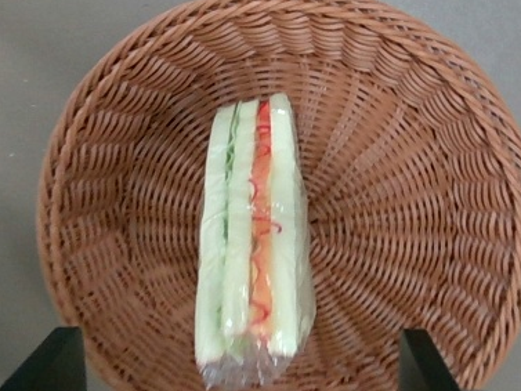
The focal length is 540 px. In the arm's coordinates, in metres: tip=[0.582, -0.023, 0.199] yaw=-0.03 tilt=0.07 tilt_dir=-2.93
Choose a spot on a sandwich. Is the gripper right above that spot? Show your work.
Sandwich: pixel (252, 248)
Spot straight below the gripper: (274, 230)
Gap right in the image ≈ -0.010 m
Gap up in the image ≈ -0.007 m
Image right, in the arm's axes = (cos(yaw), sin(yaw)) = (cos(-0.03), sin(-0.03)) = (1.000, -0.030)
Image up, in the arm's axes = (-sin(yaw), cos(yaw)) = (0.030, 1.000)
Move = gap right × image right + gap up × image up = -0.010 × (1.000, -0.030) + (-0.007) × (0.030, 1.000) = (-0.010, -0.007) m
Target = tip + move = (0.582, -0.023) + (-0.010, -0.007) = (0.572, -0.030) m
Length of the move = √((-0.010)² + (-0.007)²) = 0.012 m
Lined up (within 0.02 m)? 0.012 < 0.02, so yes
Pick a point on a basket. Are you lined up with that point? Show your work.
Basket: pixel (420, 242)
Spot straight below the gripper: (274, 230)
Gap right in the image ≈ 0.088 m
Gap up in the image ≈ -0.031 m
Image right, in the arm's axes = (cos(yaw), sin(yaw)) = (cos(-0.03), sin(-0.03)) = (1.000, -0.030)
Image up, in the arm's axes = (-sin(yaw), cos(yaw)) = (0.030, 1.000)
Move = gap right × image right + gap up × image up = 0.088 × (1.000, -0.030) + (-0.031) × (0.030, 1.000) = (0.087, -0.034) m
Target = tip + move = (0.582, -0.023) + (0.087, -0.034) = (0.669, -0.057) m
Length of the move = √(0.087² + (-0.034)²) = 0.093 m
Lined up (within 0.02 m)? 0.093 ≥ 0.02, so no
